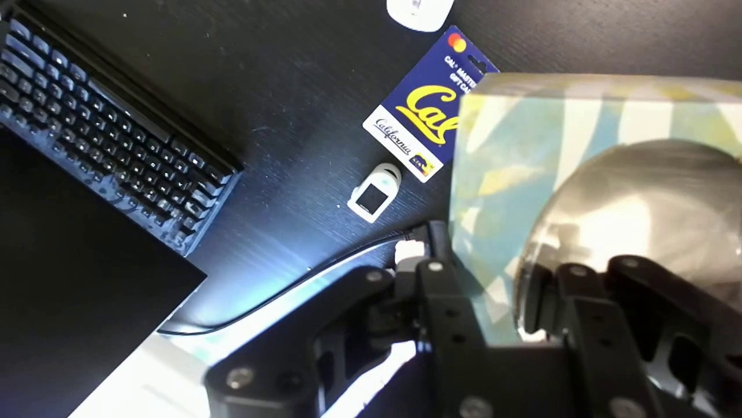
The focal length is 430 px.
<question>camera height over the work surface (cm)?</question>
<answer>43.4 centimeters</answer>
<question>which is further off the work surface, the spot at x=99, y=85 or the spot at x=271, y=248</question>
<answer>the spot at x=99, y=85</answer>
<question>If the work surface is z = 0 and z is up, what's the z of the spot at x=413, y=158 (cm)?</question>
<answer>0.0 centimeters</answer>
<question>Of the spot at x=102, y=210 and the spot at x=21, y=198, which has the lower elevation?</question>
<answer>the spot at x=102, y=210</answer>
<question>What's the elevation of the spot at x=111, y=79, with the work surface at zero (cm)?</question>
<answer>1.9 centimeters</answer>
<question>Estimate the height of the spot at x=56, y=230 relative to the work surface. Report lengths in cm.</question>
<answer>14.6 centimeters</answer>
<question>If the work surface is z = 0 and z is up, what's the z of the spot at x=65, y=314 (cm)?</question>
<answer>21.2 centimeters</answer>
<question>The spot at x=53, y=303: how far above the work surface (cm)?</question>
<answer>20.8 centimeters</answer>
